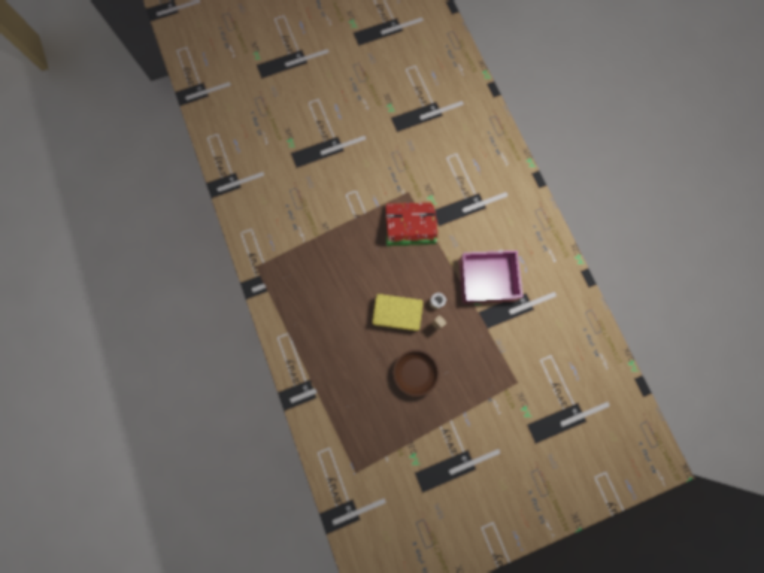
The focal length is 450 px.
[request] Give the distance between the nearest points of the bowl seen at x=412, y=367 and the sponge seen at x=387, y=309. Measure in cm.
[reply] 5
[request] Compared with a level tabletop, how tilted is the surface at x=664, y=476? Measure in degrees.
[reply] 0
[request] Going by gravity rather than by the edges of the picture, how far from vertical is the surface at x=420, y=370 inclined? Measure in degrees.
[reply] 89
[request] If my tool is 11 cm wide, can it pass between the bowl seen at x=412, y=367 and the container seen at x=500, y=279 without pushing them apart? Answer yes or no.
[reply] Yes
